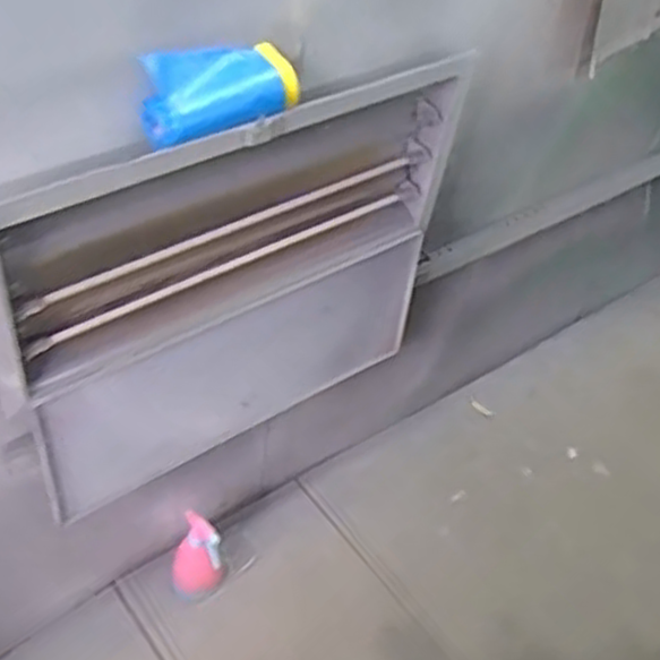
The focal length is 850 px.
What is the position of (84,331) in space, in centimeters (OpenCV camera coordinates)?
(-29.5, 0.1, 101.9)

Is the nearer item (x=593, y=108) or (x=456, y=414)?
(x=593, y=108)

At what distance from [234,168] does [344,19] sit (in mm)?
219

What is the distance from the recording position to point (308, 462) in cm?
165.7

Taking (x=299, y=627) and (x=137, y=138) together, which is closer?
(x=137, y=138)

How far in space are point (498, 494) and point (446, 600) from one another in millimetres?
274

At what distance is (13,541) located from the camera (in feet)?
4.131

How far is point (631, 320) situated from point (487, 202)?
0.821 m

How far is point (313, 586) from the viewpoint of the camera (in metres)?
1.479

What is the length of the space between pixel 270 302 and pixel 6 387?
0.385 metres

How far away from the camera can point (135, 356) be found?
43.33 inches

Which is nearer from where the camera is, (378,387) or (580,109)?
(580,109)

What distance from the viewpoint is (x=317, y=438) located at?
1.626 metres

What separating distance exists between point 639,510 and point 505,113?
2.915 feet

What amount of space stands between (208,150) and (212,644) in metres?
0.882

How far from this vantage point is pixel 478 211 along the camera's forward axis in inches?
57.70

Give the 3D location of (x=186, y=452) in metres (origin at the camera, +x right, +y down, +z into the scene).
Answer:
(-0.217, 0.185, 1.279)

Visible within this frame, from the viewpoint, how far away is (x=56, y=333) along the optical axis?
0.990 meters

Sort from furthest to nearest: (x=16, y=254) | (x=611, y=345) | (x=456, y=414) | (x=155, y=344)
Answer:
(x=611, y=345) > (x=456, y=414) > (x=155, y=344) > (x=16, y=254)

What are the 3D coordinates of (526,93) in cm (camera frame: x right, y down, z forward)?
(30.3, -36.4, 133.1)

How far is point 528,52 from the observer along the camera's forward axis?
4.154 ft

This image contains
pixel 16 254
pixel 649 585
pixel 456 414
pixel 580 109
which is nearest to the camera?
pixel 16 254

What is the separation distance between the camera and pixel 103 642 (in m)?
1.403
